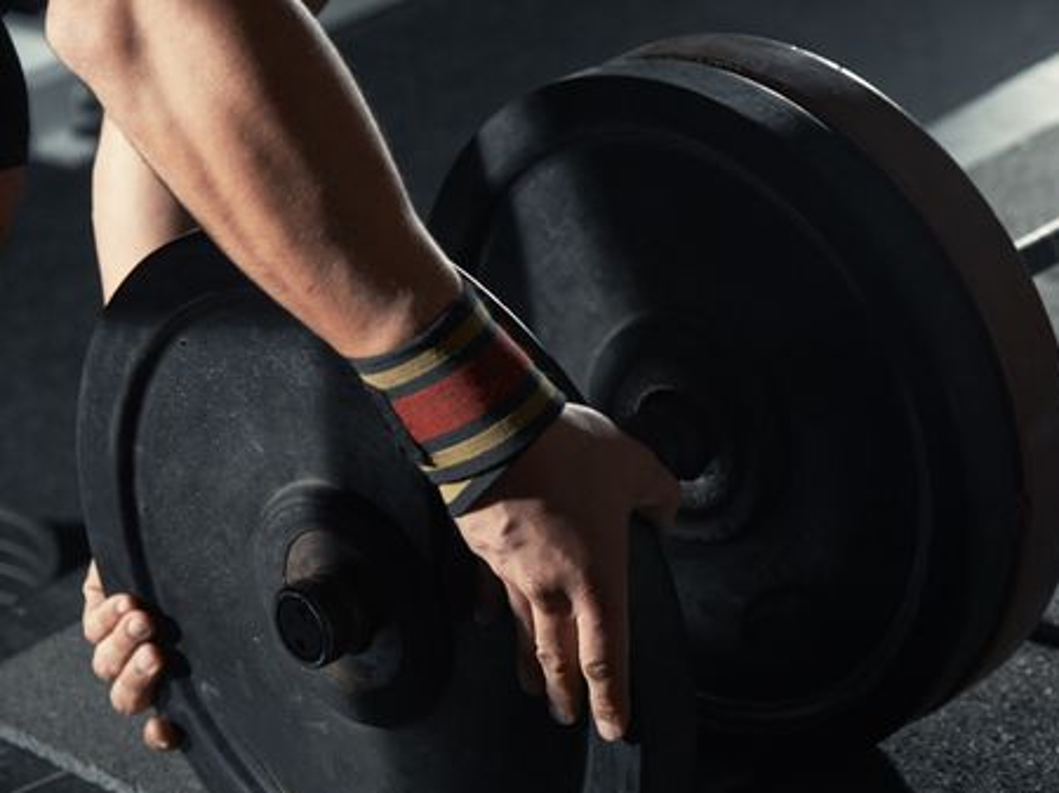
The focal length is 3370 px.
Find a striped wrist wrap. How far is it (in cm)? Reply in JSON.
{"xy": [464, 398], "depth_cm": 170.0}
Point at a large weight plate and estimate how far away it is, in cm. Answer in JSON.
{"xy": [789, 368], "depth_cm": 204.8}
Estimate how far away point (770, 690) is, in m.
2.12
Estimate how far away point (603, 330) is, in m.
2.14
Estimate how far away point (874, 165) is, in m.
1.95
